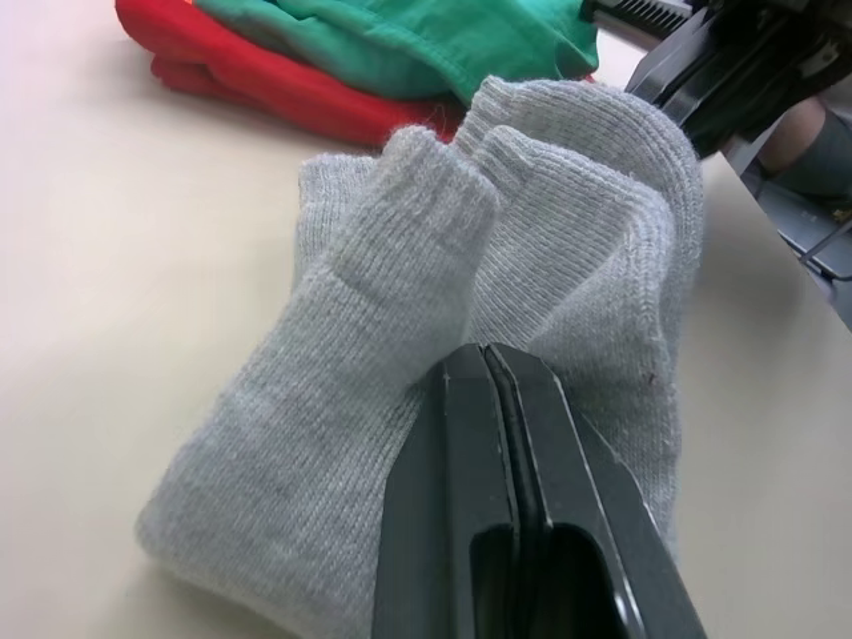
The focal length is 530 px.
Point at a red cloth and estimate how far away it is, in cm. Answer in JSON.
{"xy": [203, 59], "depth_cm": 19.5}
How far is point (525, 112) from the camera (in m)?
0.11
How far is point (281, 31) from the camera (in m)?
0.20
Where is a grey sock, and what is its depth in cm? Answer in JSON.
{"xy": [261, 513], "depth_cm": 7.4}
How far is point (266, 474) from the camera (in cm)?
7.5
